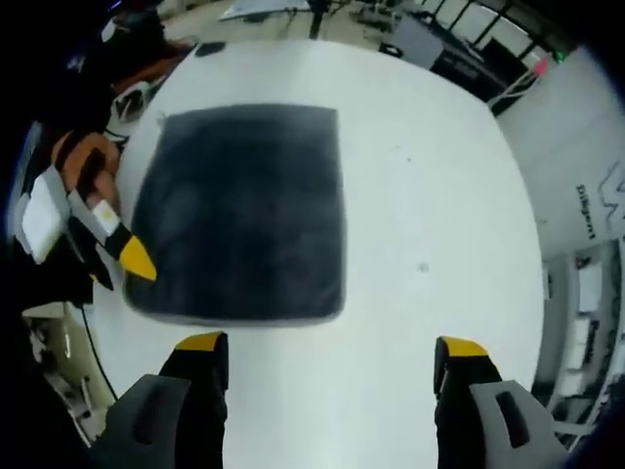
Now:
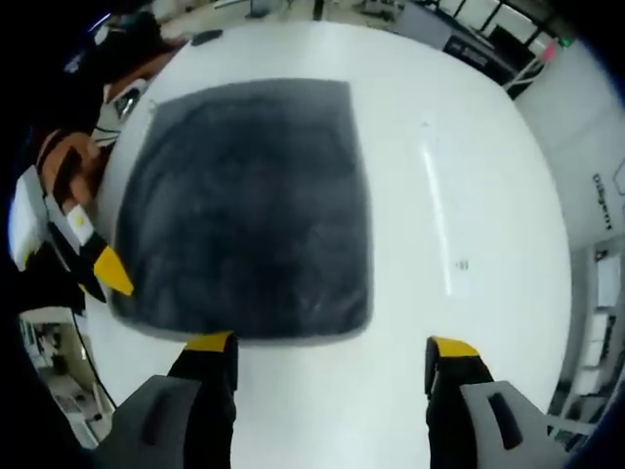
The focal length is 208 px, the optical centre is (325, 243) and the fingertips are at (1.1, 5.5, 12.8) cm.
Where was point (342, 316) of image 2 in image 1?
[319, 303]
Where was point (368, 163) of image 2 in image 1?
[347, 183]
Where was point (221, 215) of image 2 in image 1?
[223, 220]
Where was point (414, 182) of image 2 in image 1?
[386, 197]
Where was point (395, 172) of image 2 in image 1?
[369, 189]
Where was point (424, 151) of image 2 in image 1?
[397, 171]
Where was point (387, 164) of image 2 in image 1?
[363, 182]
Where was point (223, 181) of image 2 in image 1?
[224, 191]
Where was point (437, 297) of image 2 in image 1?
[404, 293]
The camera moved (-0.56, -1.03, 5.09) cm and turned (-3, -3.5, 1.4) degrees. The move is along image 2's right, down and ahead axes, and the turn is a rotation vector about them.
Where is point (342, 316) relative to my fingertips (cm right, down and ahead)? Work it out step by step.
Match in image 1: (319, 303)
Lens distortion: small
Corrected for the turn = (319, 303) rotated by (3, 3.5, -1.4) degrees = (333, 291)
Parallax in y = 291 - 316 = -25 px
Pixels from centre = 291 - 243 = 48 px
Depth = (focal length × move down - pixels from centre × move ahead) / parallax = (208 × (-1.03) - 48 × 5.09) / (-25) = (-214.24 - 244.32) / (-25) = -458.56 / (-25) = 18.3 cm
Right of the camera ≈ 1.5 cm
Down from the camera ≈ 6.7 cm
From the fingertips = (right, down, depth) - fingertips = (1.5, 6.7, 18.3) - (1.1, 5.5, 12.8) = (0.4, 1.2, 5.5) cm
Between the fingers? no
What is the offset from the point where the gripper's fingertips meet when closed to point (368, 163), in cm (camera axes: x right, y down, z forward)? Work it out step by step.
Match in image 1: (347, 183)
Lens distortion: too large to triangulate
Depth by eye ≈ 23.7 cm
Right of the camera ≈ 5.3 cm
Down from the camera ≈ -9.7 cm
From the fingertips = (right, down, depth) - fingertips = (5.3, -9.7, 23.7) - (1.1, 5.5, 12.8) = (4.2, -15.2, 10.9) cm
Between the fingers? no
